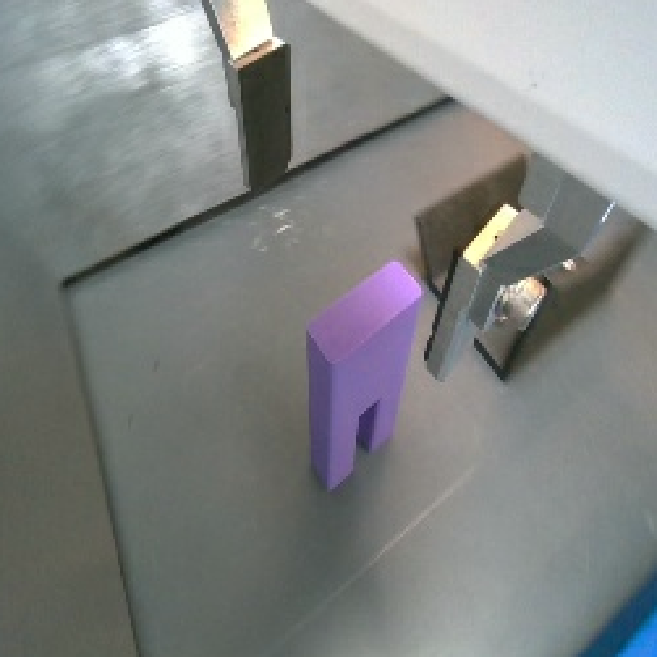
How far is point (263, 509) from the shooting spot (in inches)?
9.43

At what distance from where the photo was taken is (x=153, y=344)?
29.4cm

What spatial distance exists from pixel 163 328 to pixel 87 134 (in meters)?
0.13

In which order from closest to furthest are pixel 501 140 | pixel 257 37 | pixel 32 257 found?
pixel 257 37, pixel 32 257, pixel 501 140

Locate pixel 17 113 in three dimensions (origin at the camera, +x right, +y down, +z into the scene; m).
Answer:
(-0.230, -0.119, 0.296)

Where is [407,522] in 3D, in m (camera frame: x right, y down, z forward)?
(0.046, 0.084, 0.238)

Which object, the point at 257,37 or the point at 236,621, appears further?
the point at 236,621

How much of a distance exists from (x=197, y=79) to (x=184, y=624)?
307mm

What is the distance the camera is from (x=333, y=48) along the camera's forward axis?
0.39 m

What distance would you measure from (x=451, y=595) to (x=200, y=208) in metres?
0.29

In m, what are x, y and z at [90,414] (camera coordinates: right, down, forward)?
(-0.158, 0.043, 0.266)

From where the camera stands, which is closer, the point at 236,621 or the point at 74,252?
the point at 236,621

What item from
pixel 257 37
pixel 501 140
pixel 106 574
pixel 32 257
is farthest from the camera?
pixel 501 140

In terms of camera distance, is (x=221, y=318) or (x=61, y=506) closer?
(x=61, y=506)

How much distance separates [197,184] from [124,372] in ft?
0.45

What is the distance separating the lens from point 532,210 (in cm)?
9.3

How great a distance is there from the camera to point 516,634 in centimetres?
21.1

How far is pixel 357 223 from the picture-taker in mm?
359

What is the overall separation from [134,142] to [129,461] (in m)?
0.19

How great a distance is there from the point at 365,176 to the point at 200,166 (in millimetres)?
150

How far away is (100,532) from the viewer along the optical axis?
0.714 feet

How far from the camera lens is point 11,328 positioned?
0.821 feet

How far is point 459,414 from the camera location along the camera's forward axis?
0.27 m
